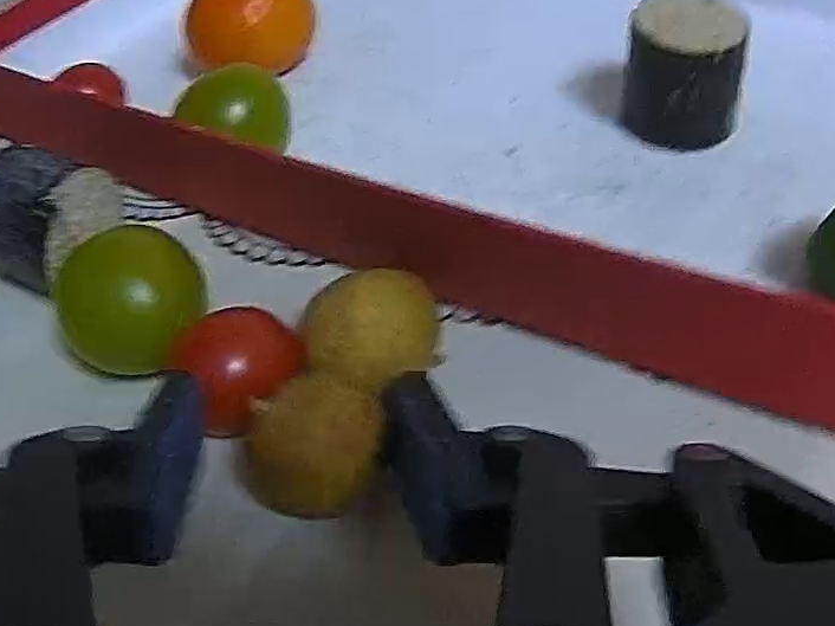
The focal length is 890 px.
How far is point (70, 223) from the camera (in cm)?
21.0
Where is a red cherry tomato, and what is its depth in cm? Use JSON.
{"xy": [237, 352], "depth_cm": 17.1}
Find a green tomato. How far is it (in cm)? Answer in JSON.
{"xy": [125, 292], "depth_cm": 18.3}
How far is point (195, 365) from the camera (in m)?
0.17
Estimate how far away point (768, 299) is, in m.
0.14
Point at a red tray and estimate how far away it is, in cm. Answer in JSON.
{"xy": [460, 148], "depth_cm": 25.1}
